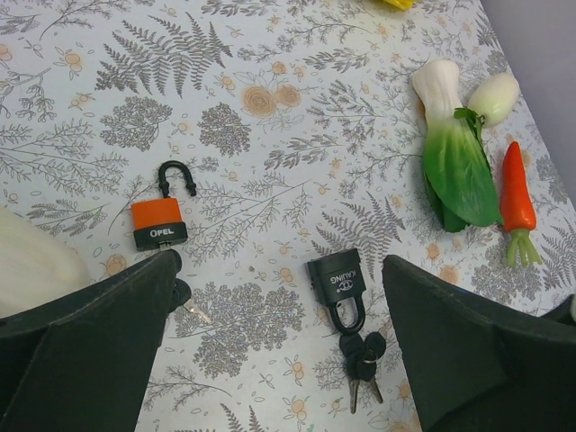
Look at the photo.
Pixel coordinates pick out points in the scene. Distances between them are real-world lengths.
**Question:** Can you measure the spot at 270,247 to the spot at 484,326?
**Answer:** 12.0 inches

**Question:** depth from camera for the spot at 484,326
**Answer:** 3.0 inches

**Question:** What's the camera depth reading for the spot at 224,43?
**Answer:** 16.3 inches

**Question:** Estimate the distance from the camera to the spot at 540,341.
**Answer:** 2.4 inches

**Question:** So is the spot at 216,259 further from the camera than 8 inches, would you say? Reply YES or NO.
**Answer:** YES

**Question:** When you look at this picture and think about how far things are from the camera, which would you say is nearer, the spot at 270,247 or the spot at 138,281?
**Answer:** the spot at 138,281

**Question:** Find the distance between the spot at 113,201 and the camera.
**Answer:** 13.0 inches

